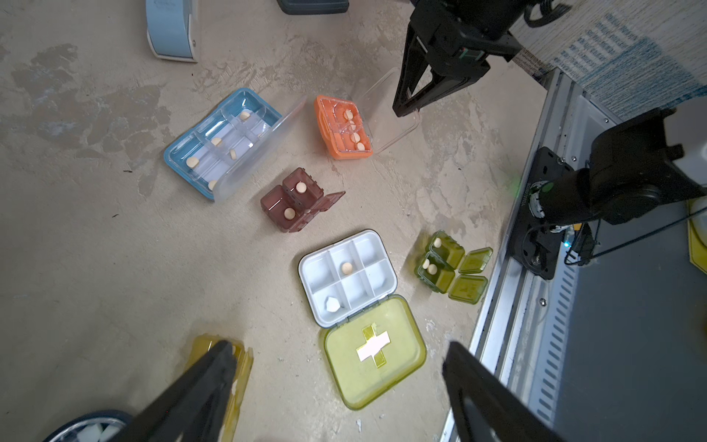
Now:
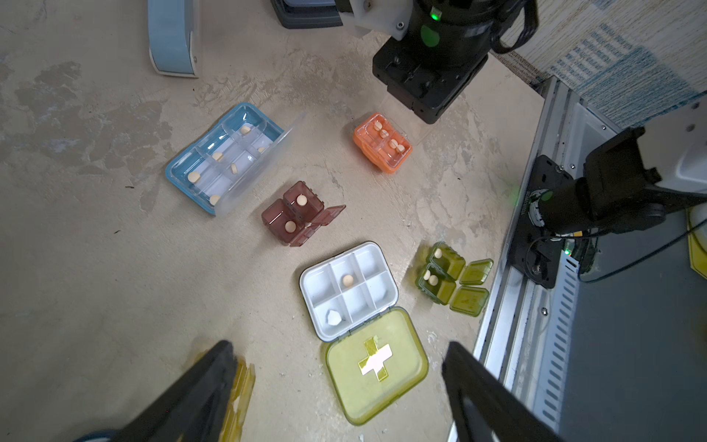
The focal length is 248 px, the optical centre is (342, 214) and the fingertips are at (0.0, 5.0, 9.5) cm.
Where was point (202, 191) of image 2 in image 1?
[201, 177]
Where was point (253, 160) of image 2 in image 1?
[252, 145]
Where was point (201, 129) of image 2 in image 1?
[200, 114]
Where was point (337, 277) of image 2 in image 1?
[336, 265]
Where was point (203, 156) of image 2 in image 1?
[202, 141]
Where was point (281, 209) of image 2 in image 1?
[280, 195]
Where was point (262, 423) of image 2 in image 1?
[261, 407]
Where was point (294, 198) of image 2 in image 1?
[293, 185]
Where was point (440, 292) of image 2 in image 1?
[439, 281]
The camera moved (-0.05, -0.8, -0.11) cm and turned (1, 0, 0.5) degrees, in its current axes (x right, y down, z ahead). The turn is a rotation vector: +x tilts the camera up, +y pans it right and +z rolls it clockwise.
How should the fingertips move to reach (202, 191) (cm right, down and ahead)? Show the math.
Same point in image 1: (201, 177)
Lens distortion: small
Corrected for the turn = (201, 177) rotated by (-1, 0, -0.5) degrees = (201, 183)
Parallax in y = 183 - 191 = -8 px, too small to triangulate
Depth by eye: about 23.9 cm
Right of the camera: about -13.5 cm
Down from the camera: about -2.0 cm
Offset = (right, down, depth) - fingertips = (-13.5, -2.0, 23.9) - (0.0, 5.0, 9.5) = (-13.5, -7.0, 14.4) cm
Is that point where the fingertips would close? no
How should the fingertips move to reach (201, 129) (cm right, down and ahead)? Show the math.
Same point in image 1: (200, 114)
Lens distortion: small
Corrected for the turn = (200, 114) rotated by (-1, 0, -0.5) degrees = (200, 120)
Parallax in y = 120 - 129 = -9 px, too small to triangulate
Depth by eye: about 26.6 cm
Right of the camera: about -15.1 cm
Down from the camera: about -8.6 cm
Offset = (right, down, depth) - fingertips = (-15.1, -8.6, 26.6) - (0.0, 5.0, 9.5) = (-15.1, -13.6, 17.1) cm
Is that point where the fingertips would close? no
